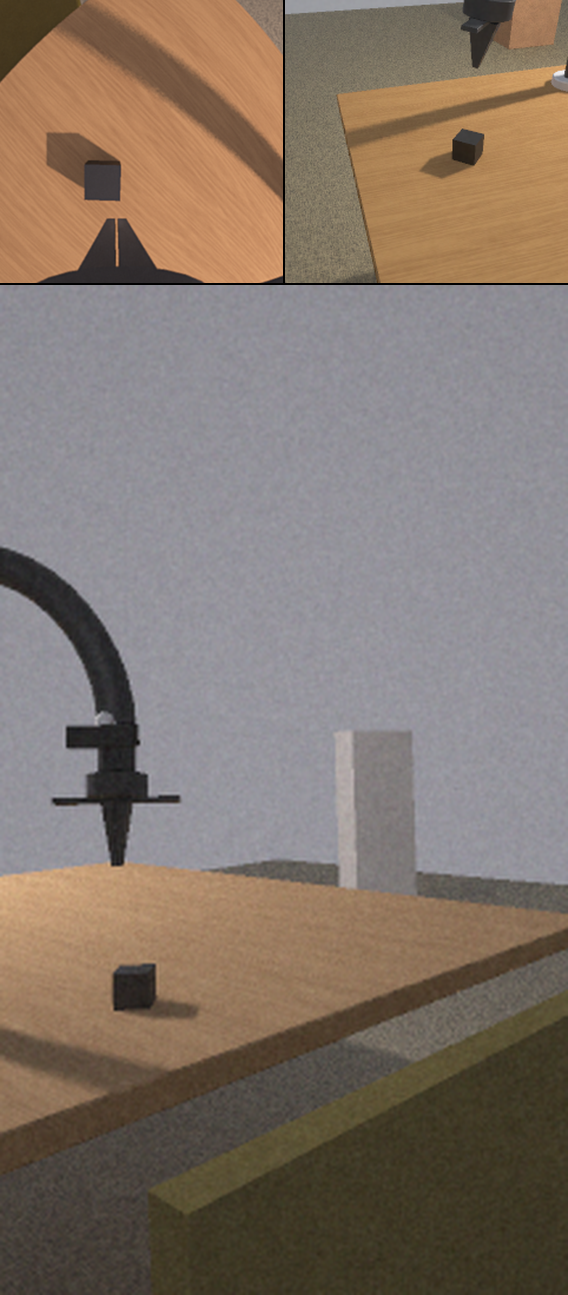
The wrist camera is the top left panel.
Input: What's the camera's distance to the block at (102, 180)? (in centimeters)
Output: 22.9 centimeters
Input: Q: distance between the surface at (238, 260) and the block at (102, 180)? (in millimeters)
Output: 250 millimeters
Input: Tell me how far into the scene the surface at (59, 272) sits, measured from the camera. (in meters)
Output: 0.264 meters
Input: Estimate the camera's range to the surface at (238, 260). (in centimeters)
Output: 29.8 centimeters
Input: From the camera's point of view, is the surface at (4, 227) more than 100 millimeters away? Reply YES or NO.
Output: YES
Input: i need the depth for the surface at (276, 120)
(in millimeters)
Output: 296 millimeters
